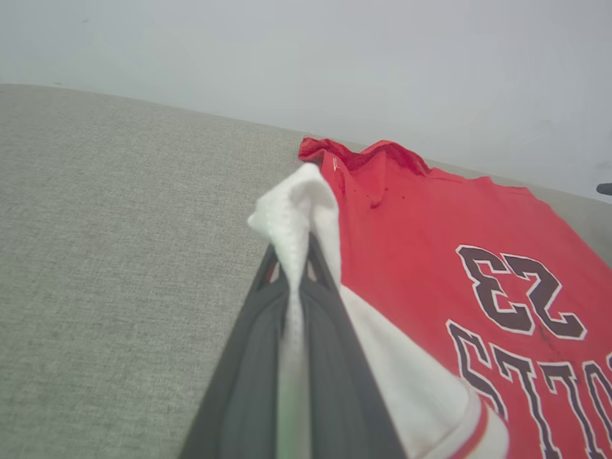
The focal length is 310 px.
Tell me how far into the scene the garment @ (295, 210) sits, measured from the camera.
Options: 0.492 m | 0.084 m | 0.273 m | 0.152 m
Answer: 0.084 m
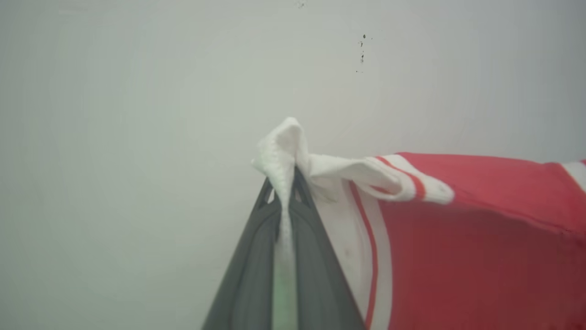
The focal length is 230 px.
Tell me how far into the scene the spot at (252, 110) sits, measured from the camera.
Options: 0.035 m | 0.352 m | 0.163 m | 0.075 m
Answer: 0.352 m
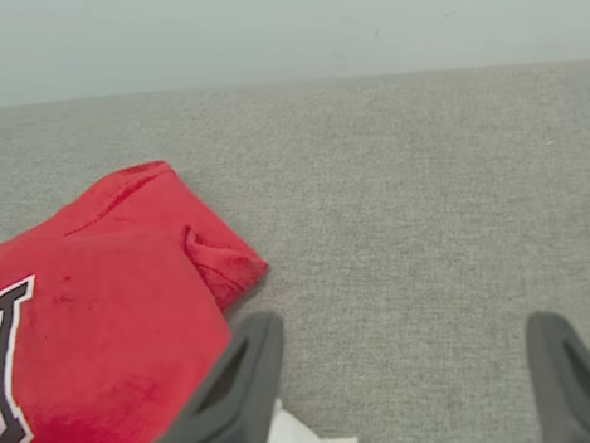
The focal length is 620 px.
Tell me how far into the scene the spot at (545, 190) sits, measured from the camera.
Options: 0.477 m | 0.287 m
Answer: 0.287 m
